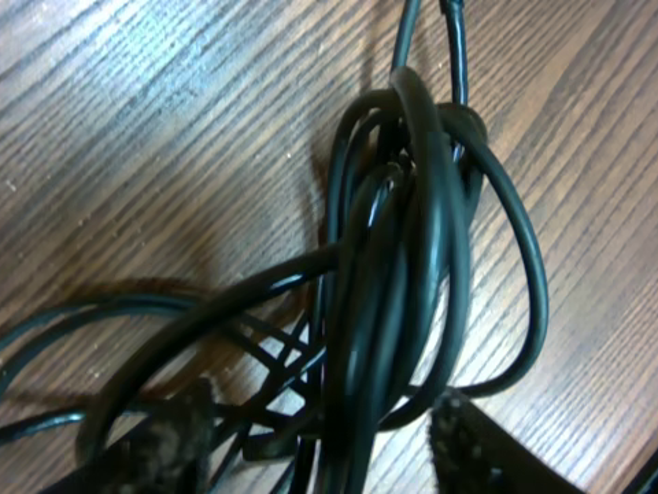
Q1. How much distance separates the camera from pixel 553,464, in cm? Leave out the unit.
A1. 21.6

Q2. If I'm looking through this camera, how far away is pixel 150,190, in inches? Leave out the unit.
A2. 5.3

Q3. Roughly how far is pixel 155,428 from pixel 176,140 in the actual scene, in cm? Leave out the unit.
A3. 9.1

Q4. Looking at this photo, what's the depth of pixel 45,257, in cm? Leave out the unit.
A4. 13.0

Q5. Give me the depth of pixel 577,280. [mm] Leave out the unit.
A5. 197

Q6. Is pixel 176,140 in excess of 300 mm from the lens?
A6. No.

